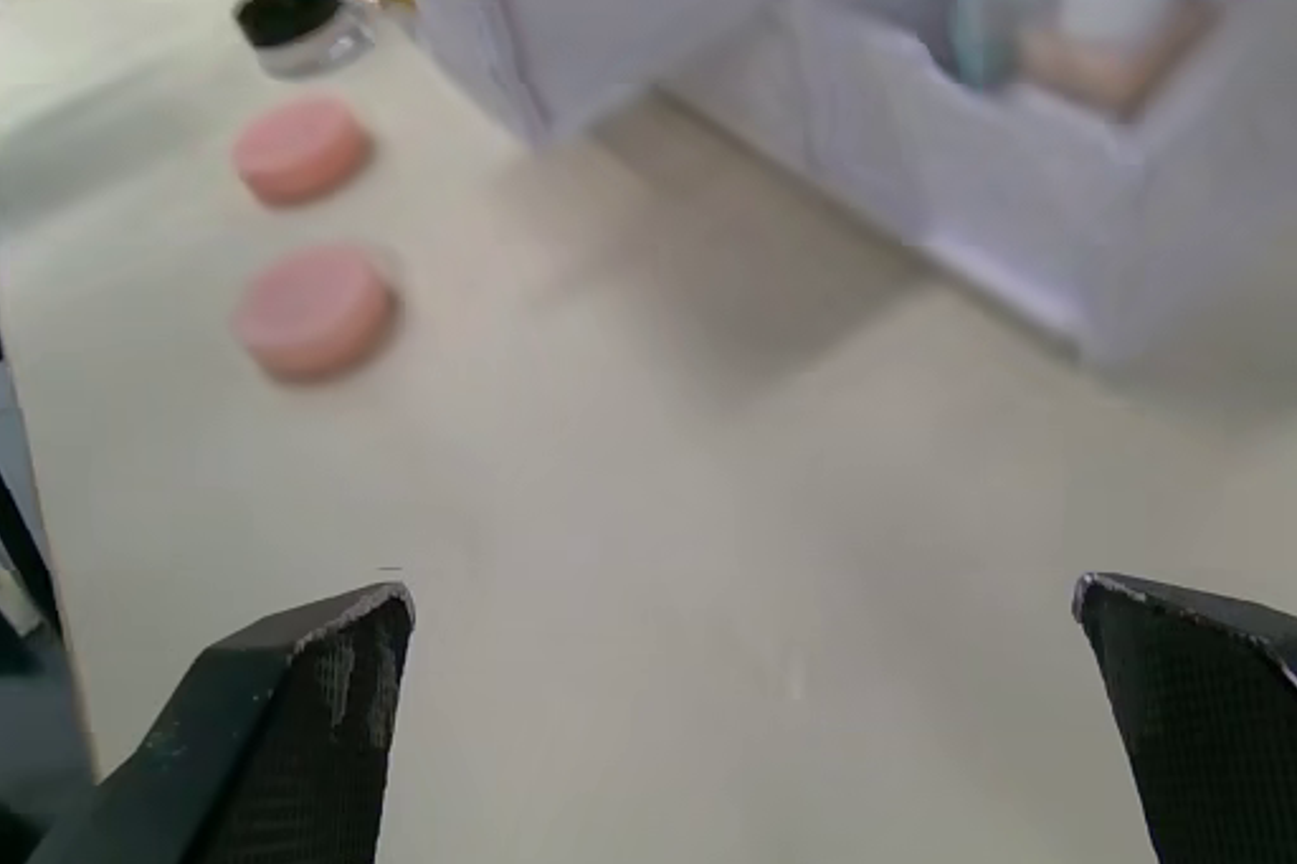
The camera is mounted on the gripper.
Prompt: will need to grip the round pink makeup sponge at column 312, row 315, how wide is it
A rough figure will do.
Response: 5 centimeters

